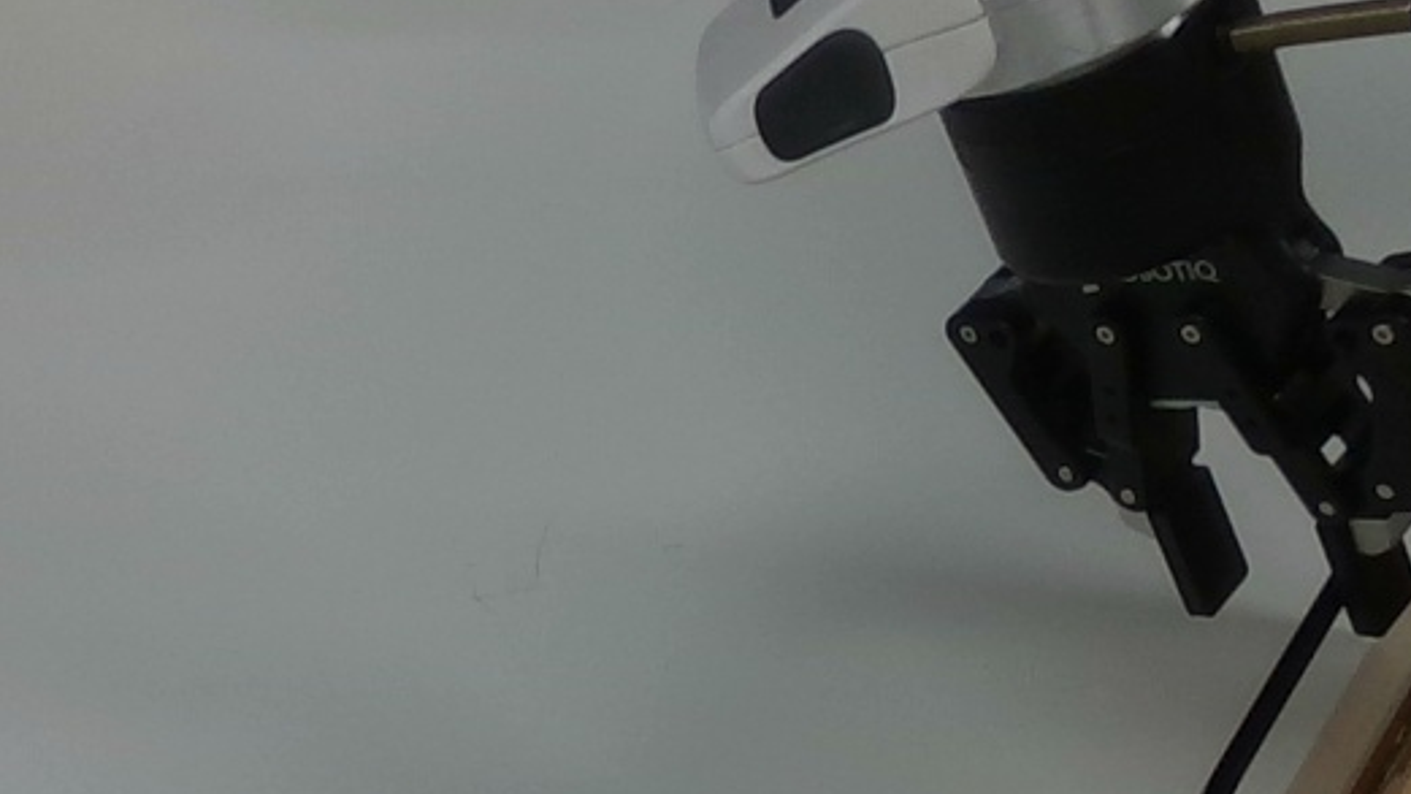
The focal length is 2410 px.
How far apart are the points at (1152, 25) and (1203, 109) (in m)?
0.02
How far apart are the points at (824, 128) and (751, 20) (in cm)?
3.6
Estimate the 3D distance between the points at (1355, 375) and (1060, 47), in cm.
13.2
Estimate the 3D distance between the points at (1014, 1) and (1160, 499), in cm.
17.3
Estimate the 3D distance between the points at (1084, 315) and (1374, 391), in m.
0.08
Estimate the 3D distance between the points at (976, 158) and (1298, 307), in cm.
8.2
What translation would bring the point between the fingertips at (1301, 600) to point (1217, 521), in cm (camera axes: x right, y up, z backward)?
-1.9, 2.2, -1.2
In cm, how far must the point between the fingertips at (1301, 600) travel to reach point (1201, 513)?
3.5
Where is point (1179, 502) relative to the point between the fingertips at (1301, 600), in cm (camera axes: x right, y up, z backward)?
-3.3, 2.6, 0.1
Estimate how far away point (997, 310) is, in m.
0.64
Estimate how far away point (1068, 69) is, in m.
0.54
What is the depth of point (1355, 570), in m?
0.61
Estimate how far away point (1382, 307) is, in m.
0.55
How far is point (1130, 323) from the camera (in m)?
0.60
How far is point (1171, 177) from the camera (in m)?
0.54
